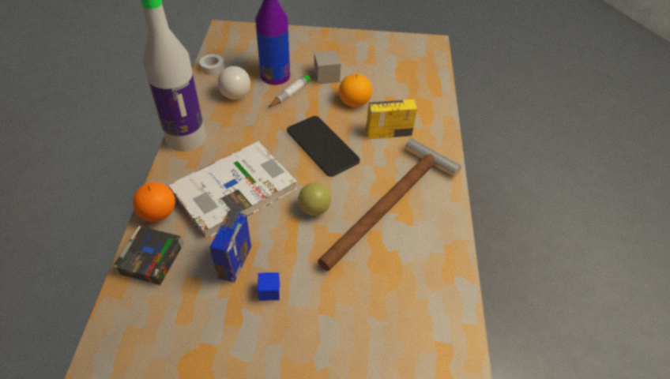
Euclidean distance the point at (47,192) to the block at (269,286): 1.59 m
the point at (47,192) vs the block at (269,286) closest: The block at (269,286)
the box at (390,118) distance from viewpoint: 1.00 m
camera-to-point at (600,237) distance: 1.95 m
range offset the point at (537,74) behind the point at (13,275): 0.83 m
the point at (629,313) depth from viewpoint: 1.74 m
lens-to-point at (453,264) distance: 0.85 m
